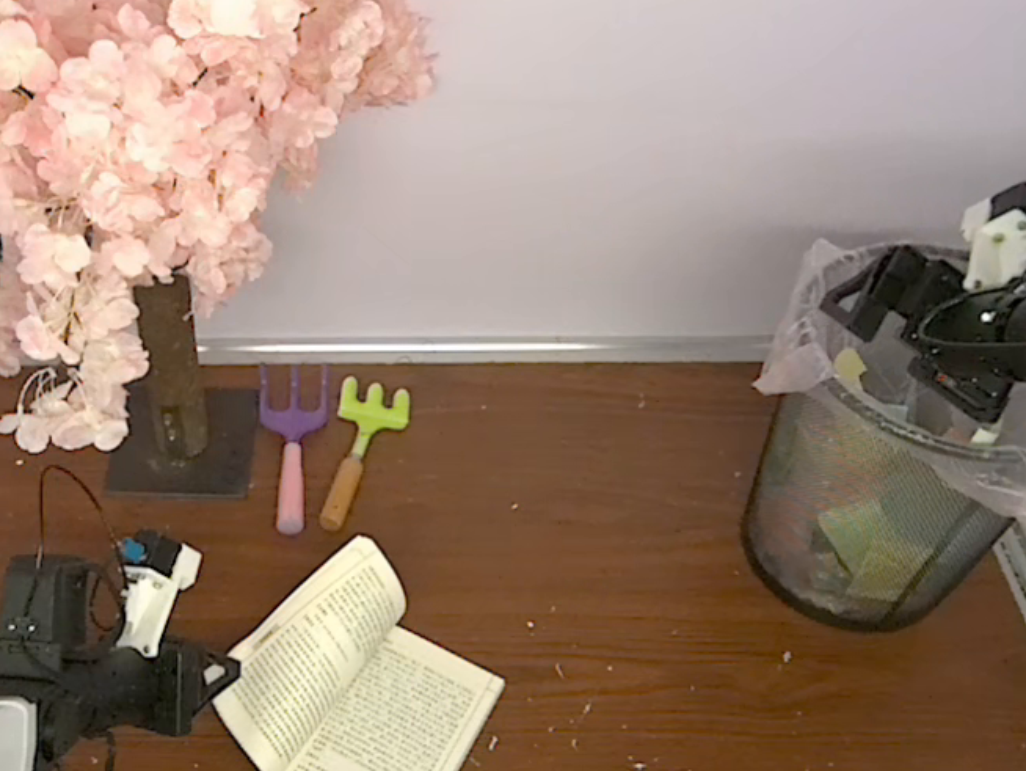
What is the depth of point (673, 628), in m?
1.02
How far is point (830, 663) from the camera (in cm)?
99.9
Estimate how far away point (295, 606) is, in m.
0.94
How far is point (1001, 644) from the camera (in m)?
1.02
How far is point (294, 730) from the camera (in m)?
0.91
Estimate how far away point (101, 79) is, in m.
0.61
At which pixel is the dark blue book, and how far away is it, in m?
(353, 724), 0.949 m
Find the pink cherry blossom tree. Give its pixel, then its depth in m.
(120, 33), 0.688 m
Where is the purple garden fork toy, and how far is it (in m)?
(292, 424), 1.176 m
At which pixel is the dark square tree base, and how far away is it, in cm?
(223, 465), 114.6 cm
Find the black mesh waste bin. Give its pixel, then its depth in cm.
(855, 517), 94.0 cm
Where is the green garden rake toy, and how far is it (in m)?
(367, 413), 1.182 m
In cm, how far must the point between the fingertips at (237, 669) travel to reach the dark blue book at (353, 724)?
10.9
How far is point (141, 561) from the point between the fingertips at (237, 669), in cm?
13.8
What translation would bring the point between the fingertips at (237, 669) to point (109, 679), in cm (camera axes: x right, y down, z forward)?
-8.0, -1.6, -11.7
